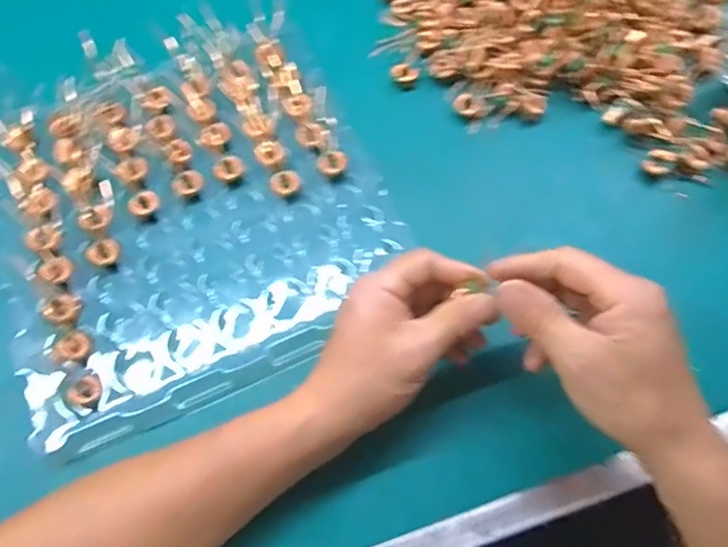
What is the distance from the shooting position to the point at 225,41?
1.489 feet

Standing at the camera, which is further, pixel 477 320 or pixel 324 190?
pixel 324 190

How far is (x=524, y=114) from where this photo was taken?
1.459ft

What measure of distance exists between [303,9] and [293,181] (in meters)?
0.183

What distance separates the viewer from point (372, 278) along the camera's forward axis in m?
0.324

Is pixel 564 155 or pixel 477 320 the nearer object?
pixel 477 320

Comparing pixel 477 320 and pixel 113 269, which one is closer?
pixel 477 320

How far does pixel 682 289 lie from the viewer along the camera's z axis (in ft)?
1.291

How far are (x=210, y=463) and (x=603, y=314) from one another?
0.743 feet

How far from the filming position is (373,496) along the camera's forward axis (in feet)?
1.179

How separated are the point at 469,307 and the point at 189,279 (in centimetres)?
21.3

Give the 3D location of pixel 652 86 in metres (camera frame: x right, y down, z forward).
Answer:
(0.235, -0.153, 0.432)

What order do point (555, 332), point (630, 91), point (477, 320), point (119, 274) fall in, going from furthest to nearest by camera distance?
point (630, 91), point (119, 274), point (477, 320), point (555, 332)

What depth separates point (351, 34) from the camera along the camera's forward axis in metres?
0.470

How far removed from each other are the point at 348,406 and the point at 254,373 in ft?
0.296

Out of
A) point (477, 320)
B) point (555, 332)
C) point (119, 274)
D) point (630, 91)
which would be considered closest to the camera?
point (555, 332)

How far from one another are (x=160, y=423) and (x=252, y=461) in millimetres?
97

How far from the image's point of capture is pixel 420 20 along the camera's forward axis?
1.567 ft

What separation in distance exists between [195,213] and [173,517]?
0.224 meters

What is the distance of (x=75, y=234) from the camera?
1.315ft

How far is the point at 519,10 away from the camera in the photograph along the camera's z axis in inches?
18.14

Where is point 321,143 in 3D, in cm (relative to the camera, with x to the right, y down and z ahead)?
(-3.5, -10.6, 42.7)

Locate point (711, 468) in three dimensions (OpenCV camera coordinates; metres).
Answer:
(0.166, 0.093, 0.261)
